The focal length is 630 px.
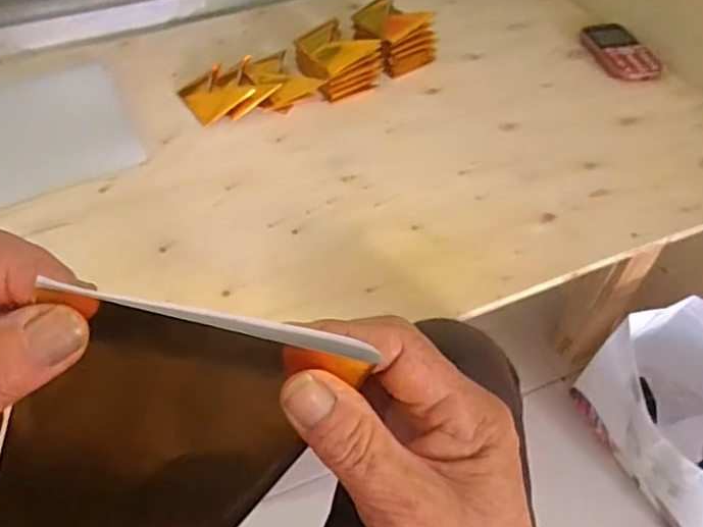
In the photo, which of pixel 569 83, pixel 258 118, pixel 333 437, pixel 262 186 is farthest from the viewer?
pixel 569 83

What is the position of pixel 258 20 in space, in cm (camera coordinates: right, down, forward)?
(-14.7, -38.4, 98.7)

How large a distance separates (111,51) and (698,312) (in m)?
0.92

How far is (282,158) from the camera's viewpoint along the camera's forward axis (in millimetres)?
751

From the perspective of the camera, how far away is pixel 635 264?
904 millimetres

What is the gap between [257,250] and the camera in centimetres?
66.1

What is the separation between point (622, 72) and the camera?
0.91 m

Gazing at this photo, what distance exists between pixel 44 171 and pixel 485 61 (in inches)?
24.68

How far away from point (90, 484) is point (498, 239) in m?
0.47

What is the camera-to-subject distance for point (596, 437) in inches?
39.40

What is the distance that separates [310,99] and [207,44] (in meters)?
0.23

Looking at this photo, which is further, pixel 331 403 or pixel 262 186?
pixel 262 186

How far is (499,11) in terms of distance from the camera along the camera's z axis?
1.05 m

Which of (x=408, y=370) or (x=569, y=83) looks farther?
(x=569, y=83)

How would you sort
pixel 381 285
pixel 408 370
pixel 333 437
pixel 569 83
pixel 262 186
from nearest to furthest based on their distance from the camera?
pixel 333 437 < pixel 408 370 < pixel 381 285 < pixel 262 186 < pixel 569 83

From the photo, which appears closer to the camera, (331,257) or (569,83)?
(331,257)

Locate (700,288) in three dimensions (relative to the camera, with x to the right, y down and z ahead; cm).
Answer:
(51.6, 3.8, 98.5)

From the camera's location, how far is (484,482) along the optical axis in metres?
0.20

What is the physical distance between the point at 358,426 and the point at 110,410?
318 millimetres

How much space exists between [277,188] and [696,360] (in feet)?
2.26

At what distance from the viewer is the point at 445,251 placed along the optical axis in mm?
676

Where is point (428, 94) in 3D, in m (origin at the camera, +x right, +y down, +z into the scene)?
(0.103, -0.231, 0.871)

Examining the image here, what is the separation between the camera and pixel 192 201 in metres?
0.71
